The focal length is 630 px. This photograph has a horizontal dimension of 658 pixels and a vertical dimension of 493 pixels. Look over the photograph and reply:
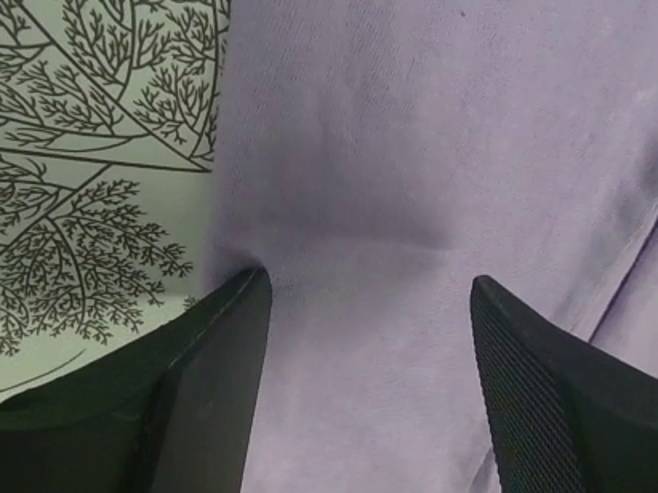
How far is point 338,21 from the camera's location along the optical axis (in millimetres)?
114

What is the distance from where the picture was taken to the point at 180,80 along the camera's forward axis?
11.4cm

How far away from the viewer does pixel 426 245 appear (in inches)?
6.25

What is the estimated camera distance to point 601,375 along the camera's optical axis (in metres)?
0.083

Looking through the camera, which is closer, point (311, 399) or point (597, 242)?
point (597, 242)

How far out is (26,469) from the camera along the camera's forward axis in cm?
5.1

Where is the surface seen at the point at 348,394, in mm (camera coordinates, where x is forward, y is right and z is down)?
(197, 6, 45)

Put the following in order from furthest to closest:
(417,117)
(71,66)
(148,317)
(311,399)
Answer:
(311,399)
(148,317)
(417,117)
(71,66)

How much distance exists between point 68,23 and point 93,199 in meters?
0.037

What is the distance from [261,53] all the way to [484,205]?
0.070m

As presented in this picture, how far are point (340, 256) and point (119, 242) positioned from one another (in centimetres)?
5.1

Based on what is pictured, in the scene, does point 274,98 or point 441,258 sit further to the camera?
point 441,258

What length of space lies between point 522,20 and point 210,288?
0.302ft

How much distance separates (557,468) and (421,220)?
0.273 feet

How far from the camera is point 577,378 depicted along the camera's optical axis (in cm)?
8.1

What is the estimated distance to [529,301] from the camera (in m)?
0.184

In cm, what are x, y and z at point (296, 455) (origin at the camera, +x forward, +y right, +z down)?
(21.3, -1.0, 6.9)

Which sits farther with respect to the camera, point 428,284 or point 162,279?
point 428,284

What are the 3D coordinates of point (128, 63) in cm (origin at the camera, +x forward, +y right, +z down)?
(11.0, -3.5, -3.2)

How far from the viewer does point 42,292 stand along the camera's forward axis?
0.140 metres

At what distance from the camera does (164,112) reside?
11.8 centimetres

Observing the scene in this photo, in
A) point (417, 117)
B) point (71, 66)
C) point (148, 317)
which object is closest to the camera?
point (71, 66)

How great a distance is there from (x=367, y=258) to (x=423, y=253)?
1.5cm
